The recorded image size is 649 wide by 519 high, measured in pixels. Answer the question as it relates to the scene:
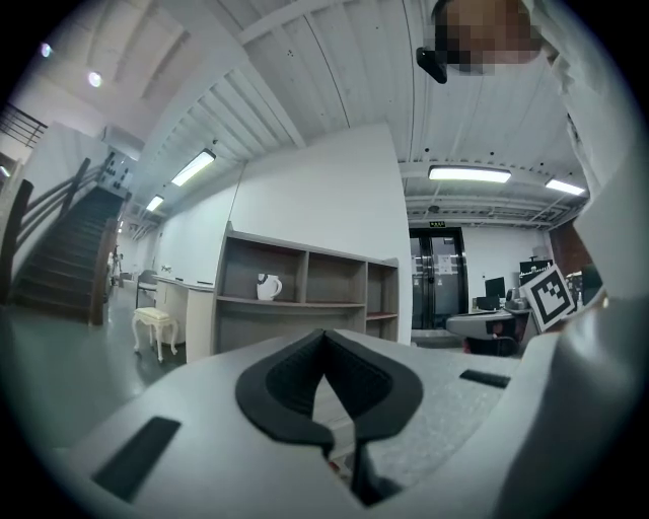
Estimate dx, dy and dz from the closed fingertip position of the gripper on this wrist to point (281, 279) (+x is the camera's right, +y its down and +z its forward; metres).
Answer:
(-0.204, 0.038, 0.573)

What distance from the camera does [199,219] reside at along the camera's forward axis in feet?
6.857

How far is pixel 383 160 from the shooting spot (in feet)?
3.920

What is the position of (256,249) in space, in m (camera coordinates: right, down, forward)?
(-0.302, -0.042, 0.643)

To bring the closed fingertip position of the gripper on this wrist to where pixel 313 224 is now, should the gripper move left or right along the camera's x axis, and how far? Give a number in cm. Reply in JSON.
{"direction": "left", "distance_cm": 9.8}

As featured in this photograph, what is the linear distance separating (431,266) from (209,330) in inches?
162.25

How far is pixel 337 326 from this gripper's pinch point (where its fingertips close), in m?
0.699

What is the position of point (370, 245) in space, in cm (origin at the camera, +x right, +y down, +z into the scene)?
(33.6, -9.9, 108.2)

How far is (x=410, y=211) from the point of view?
3.191 m

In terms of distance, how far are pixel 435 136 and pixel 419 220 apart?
86.08 inches

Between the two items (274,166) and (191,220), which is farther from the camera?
(191,220)

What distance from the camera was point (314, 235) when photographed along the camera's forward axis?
49.78 inches

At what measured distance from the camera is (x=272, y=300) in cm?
55.8

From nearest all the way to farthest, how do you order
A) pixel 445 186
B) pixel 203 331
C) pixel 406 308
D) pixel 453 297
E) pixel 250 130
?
1. pixel 406 308
2. pixel 203 331
3. pixel 250 130
4. pixel 445 186
5. pixel 453 297

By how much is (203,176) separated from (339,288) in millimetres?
3126

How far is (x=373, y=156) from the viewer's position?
1.238 metres

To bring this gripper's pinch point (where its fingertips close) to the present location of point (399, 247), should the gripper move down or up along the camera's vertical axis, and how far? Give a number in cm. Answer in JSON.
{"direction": "up", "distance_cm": 13.5}

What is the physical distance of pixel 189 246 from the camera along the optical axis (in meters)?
2.041

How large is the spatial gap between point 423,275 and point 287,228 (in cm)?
327.6

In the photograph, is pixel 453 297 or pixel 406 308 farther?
pixel 453 297

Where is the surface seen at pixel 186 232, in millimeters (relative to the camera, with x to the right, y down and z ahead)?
(-2522, -491, 2216)

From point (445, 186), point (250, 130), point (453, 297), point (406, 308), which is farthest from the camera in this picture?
point (453, 297)

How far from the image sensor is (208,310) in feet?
3.613

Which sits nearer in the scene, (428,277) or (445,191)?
(445,191)

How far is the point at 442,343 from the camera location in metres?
2.285

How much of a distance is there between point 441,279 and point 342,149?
11.214 ft

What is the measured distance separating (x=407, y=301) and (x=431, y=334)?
2791 millimetres
